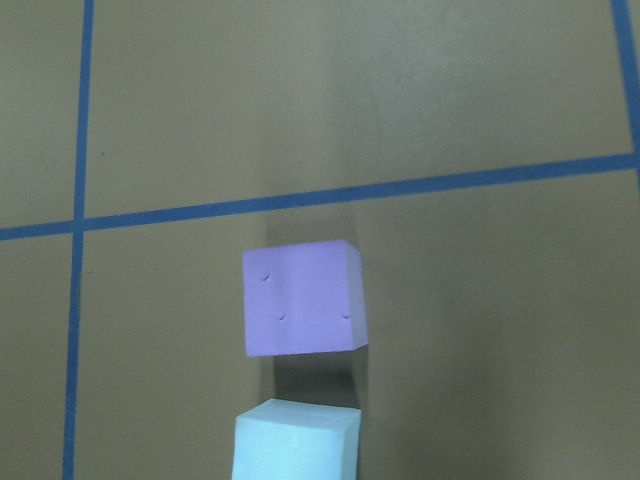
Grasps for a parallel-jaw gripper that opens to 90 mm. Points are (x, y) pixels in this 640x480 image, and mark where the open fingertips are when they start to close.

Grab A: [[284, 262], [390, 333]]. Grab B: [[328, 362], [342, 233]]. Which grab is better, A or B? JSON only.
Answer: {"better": "B", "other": "finger_hits_object"}

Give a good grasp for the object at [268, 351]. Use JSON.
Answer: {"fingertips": [[317, 239], [329, 359]]}

